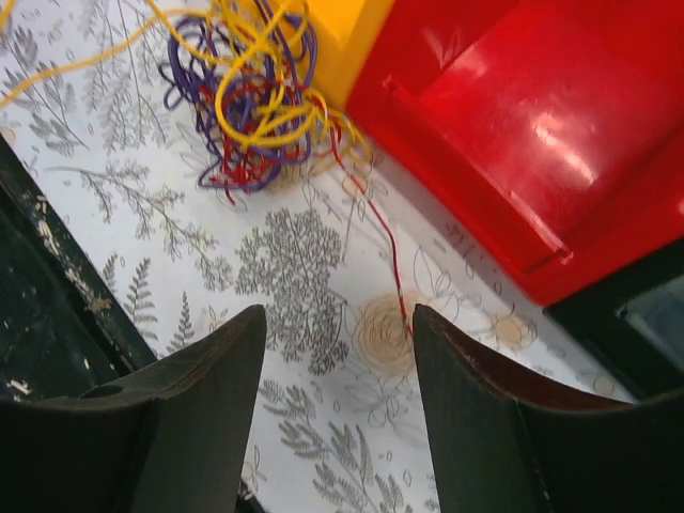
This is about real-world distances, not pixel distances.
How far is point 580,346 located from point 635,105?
0.389 feet

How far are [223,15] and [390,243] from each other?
12.5 cm

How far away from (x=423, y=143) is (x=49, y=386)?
9.49 inches

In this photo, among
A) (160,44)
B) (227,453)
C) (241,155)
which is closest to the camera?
(227,453)

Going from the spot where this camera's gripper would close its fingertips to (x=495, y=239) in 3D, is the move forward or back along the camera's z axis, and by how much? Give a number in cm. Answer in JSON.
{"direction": "forward", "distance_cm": 2.1}

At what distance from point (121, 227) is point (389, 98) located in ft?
0.53

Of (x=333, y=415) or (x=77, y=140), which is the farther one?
(x=77, y=140)

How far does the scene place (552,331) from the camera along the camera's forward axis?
0.647 ft

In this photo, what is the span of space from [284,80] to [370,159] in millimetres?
59

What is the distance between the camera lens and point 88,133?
0.24 m

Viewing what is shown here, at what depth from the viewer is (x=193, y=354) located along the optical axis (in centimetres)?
9.7

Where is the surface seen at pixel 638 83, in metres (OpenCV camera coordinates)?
(0.139, -0.083, 0.195)

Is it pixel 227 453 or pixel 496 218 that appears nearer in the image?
pixel 227 453

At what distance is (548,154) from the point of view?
0.20 metres

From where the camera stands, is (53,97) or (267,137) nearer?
(267,137)

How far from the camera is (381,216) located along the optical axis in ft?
0.69

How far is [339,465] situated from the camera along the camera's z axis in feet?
0.68

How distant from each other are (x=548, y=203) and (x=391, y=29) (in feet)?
0.35

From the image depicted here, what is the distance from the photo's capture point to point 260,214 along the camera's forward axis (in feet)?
0.72

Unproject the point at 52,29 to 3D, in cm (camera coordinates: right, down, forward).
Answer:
(-17.1, -13.7, 24.5)

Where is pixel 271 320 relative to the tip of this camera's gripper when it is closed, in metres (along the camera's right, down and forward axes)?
(-0.035, 0.011, 0.067)

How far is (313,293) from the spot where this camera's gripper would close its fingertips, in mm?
66

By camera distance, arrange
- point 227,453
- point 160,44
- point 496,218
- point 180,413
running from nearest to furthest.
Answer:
point 180,413 → point 227,453 → point 496,218 → point 160,44

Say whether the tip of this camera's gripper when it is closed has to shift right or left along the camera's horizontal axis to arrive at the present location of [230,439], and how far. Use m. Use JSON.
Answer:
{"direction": "left", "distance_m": 0.026}

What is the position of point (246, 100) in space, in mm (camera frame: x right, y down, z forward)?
(-41, -68, 176)

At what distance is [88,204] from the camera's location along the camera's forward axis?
234 millimetres

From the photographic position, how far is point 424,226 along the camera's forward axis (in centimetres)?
20.9
